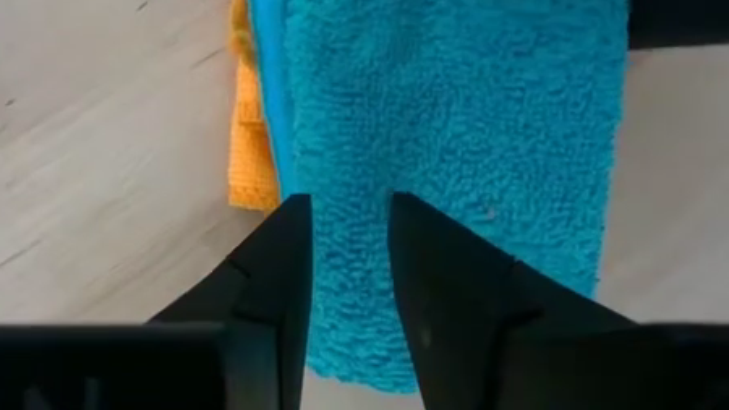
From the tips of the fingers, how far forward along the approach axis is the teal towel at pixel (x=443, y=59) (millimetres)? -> 24 mm
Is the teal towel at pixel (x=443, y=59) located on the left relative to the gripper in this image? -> no
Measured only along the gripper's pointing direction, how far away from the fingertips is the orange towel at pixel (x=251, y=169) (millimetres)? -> 41 mm
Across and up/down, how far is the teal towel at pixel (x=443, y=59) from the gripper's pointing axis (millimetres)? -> right 24 mm and up 29 mm
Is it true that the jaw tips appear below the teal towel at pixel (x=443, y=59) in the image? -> yes
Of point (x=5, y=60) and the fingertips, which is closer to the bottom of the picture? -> the fingertips
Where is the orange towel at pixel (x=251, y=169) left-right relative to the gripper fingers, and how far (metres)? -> left 0.022 m
